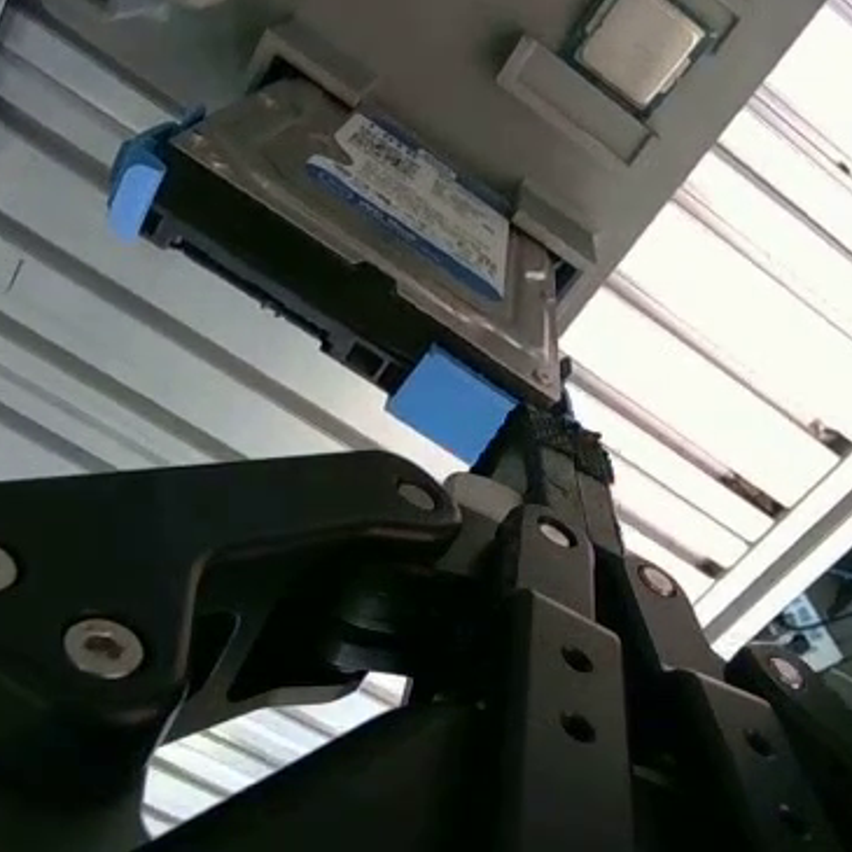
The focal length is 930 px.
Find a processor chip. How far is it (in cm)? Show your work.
Pixel: (638, 45)
Edge pixels: (600, 12), (680, 76)
Span in pixels = sqrt((680 - 600)**2 + (76 - 12)**2) = 102 px
Actual span ~ 3.3 cm
Depth = focal length * actual span / span in pixels = 930 * 3.3 / 102 = 30.1 cm
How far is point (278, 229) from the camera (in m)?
0.198
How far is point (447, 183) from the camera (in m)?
0.296
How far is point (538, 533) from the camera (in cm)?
11.8
